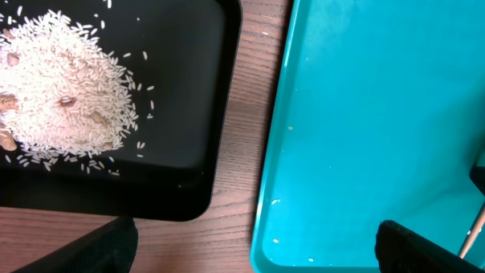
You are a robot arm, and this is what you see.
What direction, left or right, puts the gripper in line with the black tray near (x=188, y=27)?
[1] right [2] left
2
What would it take, sideways and vertically, for the arm to point at the teal tray near (x=395, y=84)?
[1] 13 cm left / 1 cm up [2] 13 cm right / 1 cm up
2
In image space from the wrist cam, does the gripper go up or down toward the black tray near (x=188, y=27)?
[1] down [2] up
2
Suppose you drive the end effector forward by 10 cm. Would you still come up short of the black tray near (x=188, y=27)?
[1] Yes [2] No
1
The teal tray near (x=395, y=84): still ahead of the fingertips after they advance 8.5 cm in the direction they face?
[1] Yes [2] No
1
